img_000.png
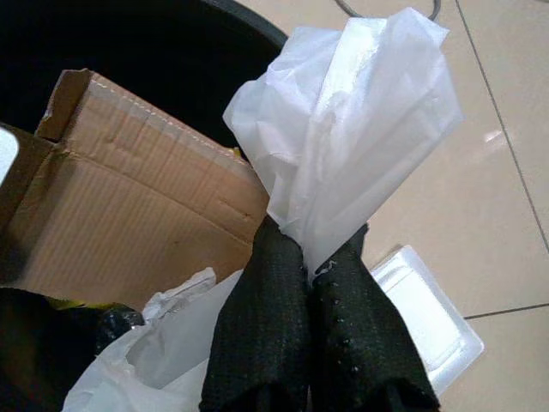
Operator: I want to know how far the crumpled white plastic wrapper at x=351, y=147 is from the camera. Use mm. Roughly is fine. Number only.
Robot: 75
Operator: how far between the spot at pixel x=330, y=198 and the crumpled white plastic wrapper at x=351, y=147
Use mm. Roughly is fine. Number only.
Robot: 12
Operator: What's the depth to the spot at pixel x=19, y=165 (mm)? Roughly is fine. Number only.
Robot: 198
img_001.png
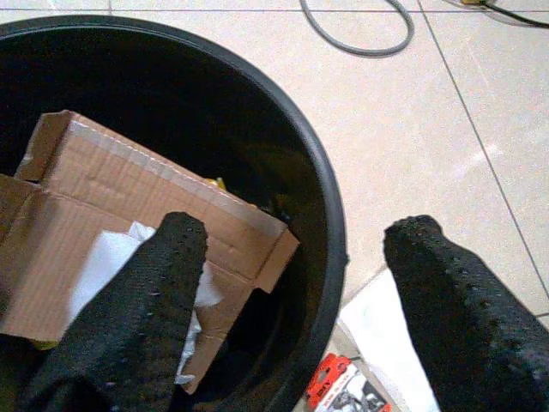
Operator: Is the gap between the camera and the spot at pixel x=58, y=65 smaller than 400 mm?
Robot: Yes
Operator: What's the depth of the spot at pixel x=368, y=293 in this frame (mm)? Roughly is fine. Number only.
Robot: 421
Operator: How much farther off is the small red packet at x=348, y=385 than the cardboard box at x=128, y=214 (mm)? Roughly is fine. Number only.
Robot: 144
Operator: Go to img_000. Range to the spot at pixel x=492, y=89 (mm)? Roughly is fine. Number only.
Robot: 579
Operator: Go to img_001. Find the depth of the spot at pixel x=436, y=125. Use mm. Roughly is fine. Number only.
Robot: 572
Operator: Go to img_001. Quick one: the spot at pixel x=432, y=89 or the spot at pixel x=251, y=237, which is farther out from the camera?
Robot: spot at pixel x=432, y=89
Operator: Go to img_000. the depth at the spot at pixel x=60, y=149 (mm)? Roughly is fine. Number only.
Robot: 214
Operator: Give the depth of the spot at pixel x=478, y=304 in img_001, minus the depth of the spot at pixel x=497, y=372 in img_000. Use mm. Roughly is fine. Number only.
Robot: -377
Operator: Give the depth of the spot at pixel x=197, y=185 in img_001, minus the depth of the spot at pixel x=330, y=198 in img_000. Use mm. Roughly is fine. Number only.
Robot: 169
